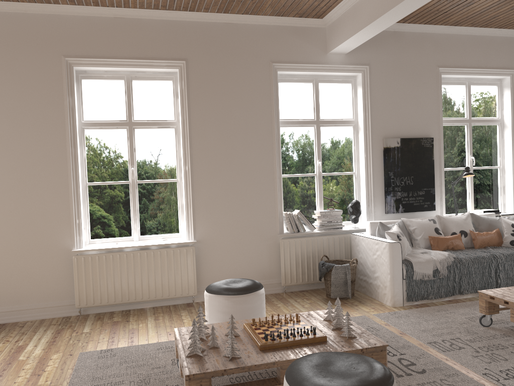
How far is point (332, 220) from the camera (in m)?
5.280
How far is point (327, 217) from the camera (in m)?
5.277
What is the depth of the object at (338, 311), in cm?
294.8
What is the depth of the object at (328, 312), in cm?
311.5
